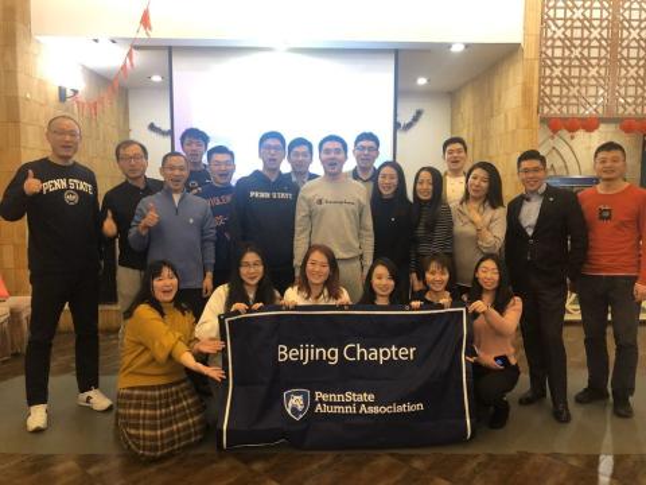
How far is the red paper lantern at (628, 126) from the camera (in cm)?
519.1
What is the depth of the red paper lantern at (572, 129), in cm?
521.9
